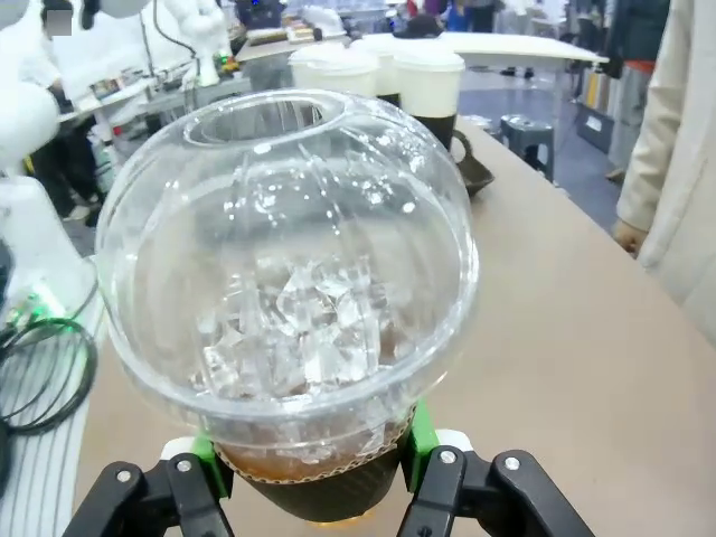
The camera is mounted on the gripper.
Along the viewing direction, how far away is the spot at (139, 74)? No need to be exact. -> 190 cm
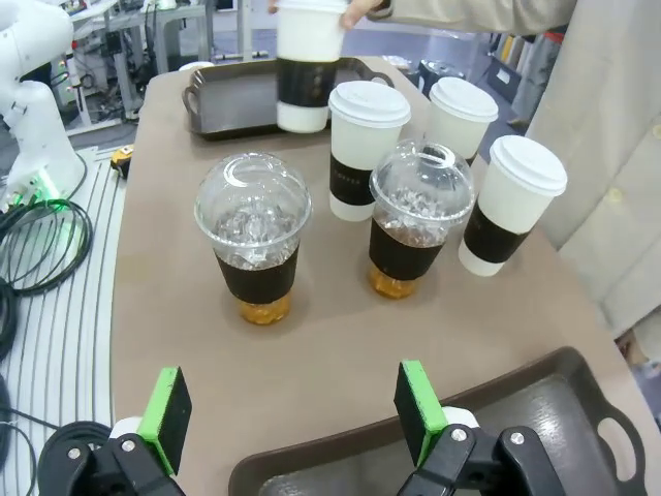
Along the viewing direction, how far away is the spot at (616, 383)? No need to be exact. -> 35 cm
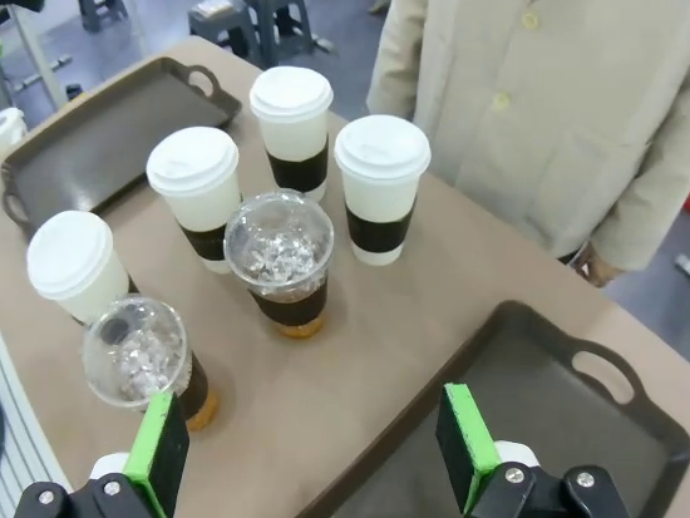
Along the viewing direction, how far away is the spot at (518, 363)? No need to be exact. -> 45 cm
